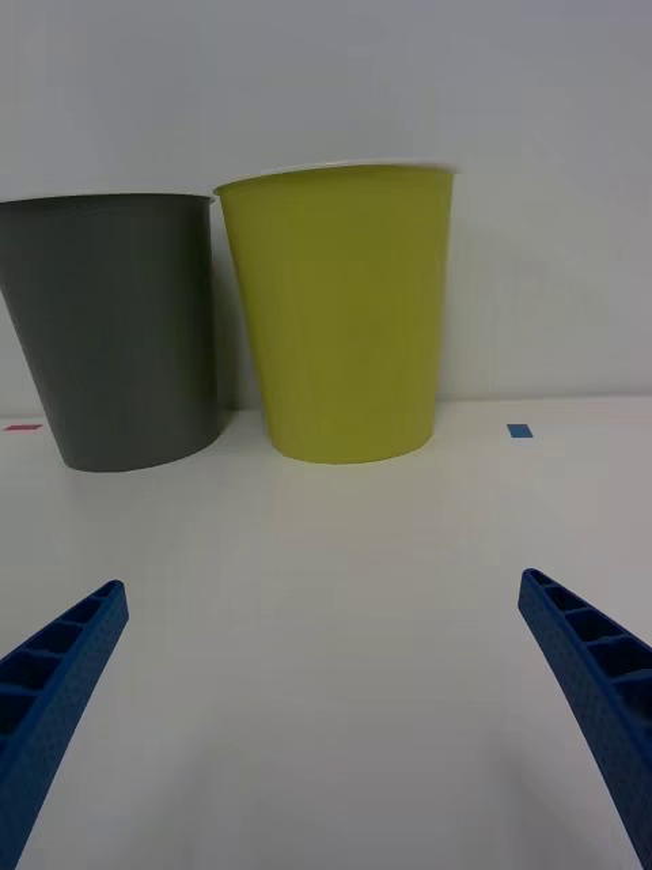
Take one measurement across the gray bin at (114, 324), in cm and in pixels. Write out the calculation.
Actual size ≈ 23.1 cm
Edges: (103, 195), (112, 470)
Apparent size = sqrt((112 - 103)^2 + (470 - 195)^2) = 275 px
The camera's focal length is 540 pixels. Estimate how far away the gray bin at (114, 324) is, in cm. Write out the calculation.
Depth = focal length * actual size / apparent size = 540 * 23.1 / 275 = 45.4 cm
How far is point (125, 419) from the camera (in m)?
0.47
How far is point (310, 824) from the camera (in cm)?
17.4
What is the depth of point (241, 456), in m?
0.50
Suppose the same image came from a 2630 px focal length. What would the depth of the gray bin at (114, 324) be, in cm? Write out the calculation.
Depth = focal length * actual size / apparent size = 2630 * 23.1 / 275 = 220.9 cm
